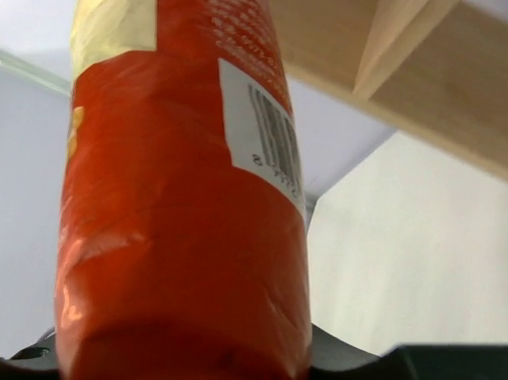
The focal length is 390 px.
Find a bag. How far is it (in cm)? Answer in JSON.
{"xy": [183, 315], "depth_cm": 6.0}
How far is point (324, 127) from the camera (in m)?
0.819
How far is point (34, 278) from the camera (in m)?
0.868
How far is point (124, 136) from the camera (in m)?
0.080
